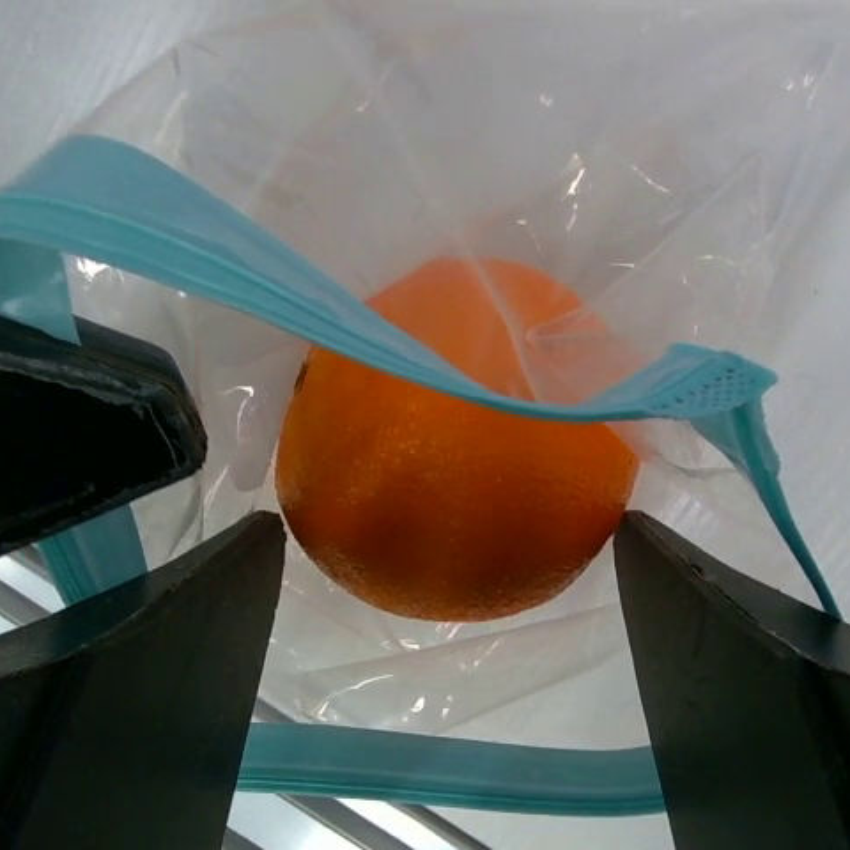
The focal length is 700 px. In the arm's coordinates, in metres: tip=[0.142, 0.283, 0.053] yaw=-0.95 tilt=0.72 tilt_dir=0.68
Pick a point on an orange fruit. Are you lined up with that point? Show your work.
Orange fruit: pixel (441, 505)
Going straight down, the gripper lands at: (446, 525)
Error right in the picture ≈ 0.001 m
Error up in the picture ≈ 0.012 m
Picture right, in the arm's axes = (cos(yaw), sin(yaw)) = (cos(-0.95), sin(-0.95)) = (0.582, -0.813)
Picture up, in the arm's axes = (-sin(yaw), cos(yaw)) = (0.813, 0.582)
Move = error right * picture right + error up * picture up = 0.001 * (0.582, -0.813) + 0.012 * (0.813, 0.582) = (0.010, 0.006) m
Target = tip + move = (0.142, 0.283) + (0.010, 0.006) = (0.152, 0.289) m
Length of the move = sqrt(0.010^2 + 0.006^2) = 0.012 m
Lined up (within 0.02 m)? 0.012 < 0.02, so yes
